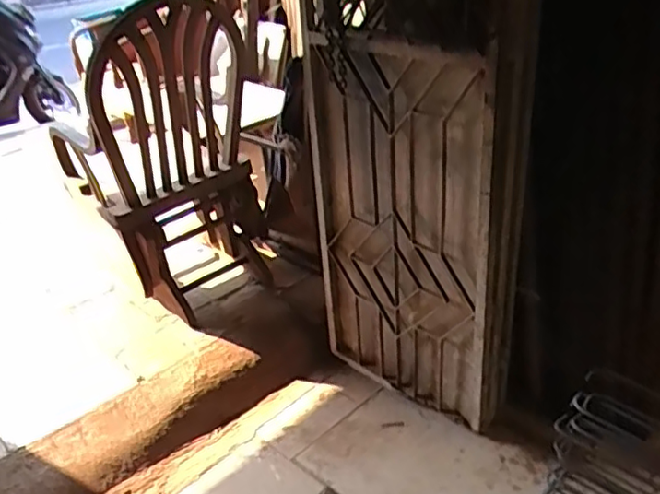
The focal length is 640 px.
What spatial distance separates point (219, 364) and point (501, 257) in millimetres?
1051

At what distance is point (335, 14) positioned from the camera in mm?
1768

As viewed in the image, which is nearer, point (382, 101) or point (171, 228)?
point (382, 101)

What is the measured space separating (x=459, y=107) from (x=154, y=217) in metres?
1.246

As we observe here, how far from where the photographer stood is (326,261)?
2.171m

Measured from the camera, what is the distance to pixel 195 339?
2288 millimetres

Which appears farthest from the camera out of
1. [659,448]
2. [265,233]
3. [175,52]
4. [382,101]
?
[265,233]

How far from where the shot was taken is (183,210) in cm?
238.2

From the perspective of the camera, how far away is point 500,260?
1.670 metres

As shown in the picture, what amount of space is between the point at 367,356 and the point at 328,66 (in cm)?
99.7

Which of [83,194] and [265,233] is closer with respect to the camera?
[83,194]

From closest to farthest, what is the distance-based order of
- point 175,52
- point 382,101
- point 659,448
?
point 382,101, point 659,448, point 175,52

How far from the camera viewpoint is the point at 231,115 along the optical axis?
2429 mm

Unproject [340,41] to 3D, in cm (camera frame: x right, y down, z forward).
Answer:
(2.9, -55.2, 172.7)

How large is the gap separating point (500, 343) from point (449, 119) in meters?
0.693

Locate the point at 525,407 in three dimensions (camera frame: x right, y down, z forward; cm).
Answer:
(58.0, 47.6, 190.0)

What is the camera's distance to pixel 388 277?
1.952 meters

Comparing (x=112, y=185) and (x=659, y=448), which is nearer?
(x=659, y=448)

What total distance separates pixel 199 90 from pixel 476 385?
4.827 feet

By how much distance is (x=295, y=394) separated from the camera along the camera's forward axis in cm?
220.1

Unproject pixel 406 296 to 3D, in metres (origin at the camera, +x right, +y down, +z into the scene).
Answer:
(0.231, 0.148, 1.927)

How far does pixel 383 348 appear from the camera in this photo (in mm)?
2130

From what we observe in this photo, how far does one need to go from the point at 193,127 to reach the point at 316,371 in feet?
3.384
